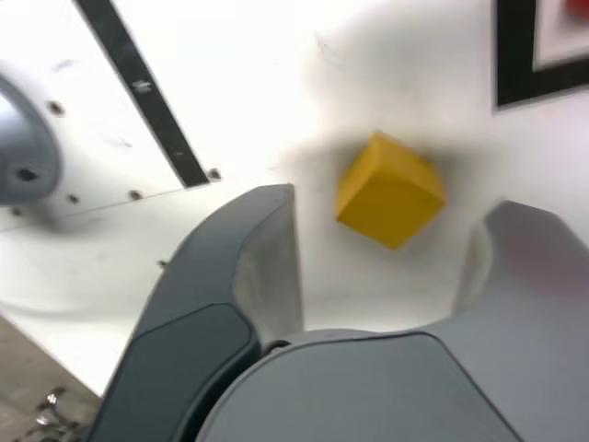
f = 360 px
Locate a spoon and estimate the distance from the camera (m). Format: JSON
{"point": null, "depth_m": null}
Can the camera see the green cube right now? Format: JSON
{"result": false}
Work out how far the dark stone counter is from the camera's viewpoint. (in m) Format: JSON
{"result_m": null}
Locate a yellow cube and estimate the distance from the camera (m). Format: JSON
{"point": [388, 191], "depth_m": 0.170}
Pixel [481, 310] closer than the narrow black strip at [143, 92]? Format: JSON
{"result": true}
